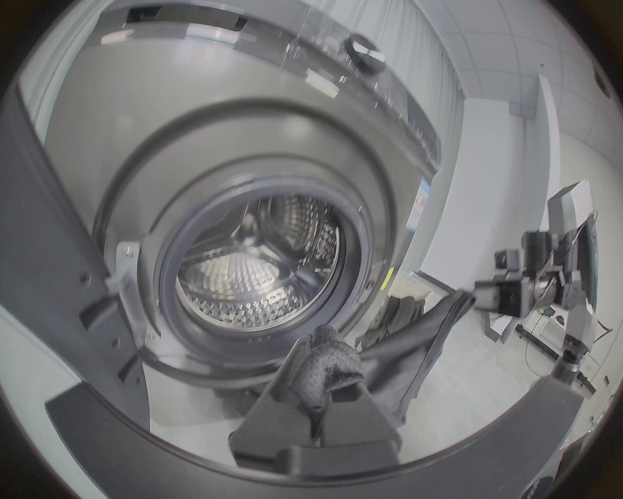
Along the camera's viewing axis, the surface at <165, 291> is 138 millimetres out.
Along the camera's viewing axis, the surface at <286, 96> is 120 millimetres out.
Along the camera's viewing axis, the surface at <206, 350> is 195 millimetres out.
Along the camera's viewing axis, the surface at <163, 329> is 150 millimetres out.
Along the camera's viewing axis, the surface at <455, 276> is 1797 millimetres out.
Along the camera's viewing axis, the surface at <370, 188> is 234 millimetres out.
